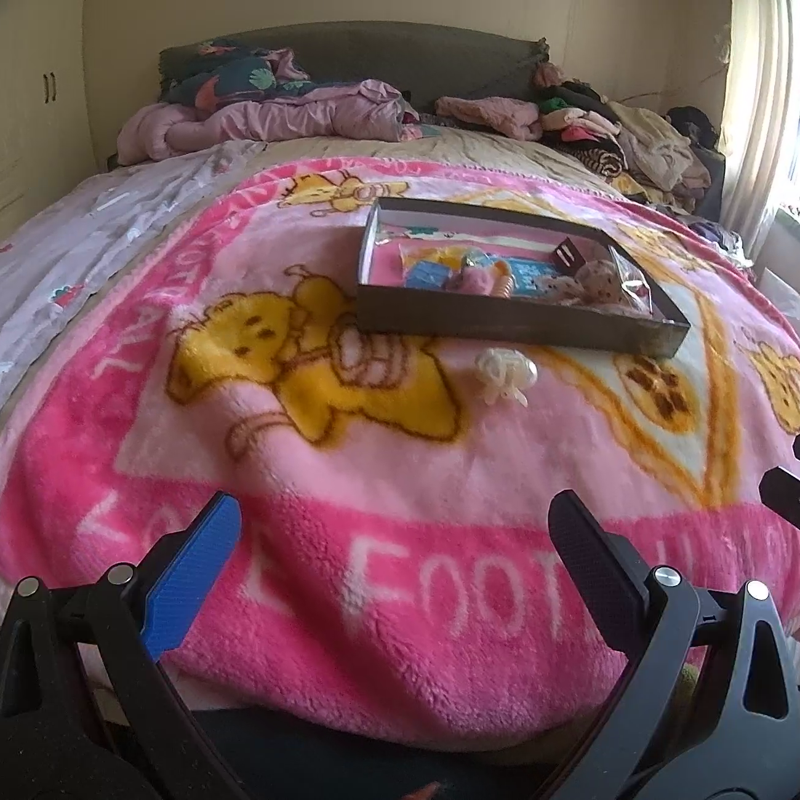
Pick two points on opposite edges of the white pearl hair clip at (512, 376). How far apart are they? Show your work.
Physical size ~ 4.0 cm
Edges: (475, 375), (538, 378)
Apparent size = sqrt((538 - 475)**2 + (378 - 375)**2) = 63 px
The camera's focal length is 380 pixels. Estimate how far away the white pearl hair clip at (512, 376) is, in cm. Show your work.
Depth = focal length * physical size / apparent size = 380 * 4.0 / 63 = 24.1 cm
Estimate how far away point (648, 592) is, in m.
0.060
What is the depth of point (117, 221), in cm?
50.0
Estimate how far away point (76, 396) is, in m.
0.222
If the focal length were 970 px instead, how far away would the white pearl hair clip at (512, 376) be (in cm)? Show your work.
Depth = focal length * physical size / apparent size = 970 * 4.0 / 63 = 61.6 cm
